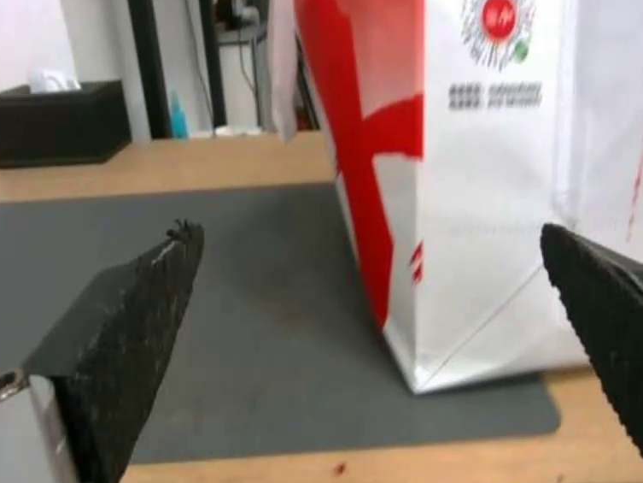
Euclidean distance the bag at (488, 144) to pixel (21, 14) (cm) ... 91
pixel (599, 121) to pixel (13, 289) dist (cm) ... 55
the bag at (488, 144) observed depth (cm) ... 26
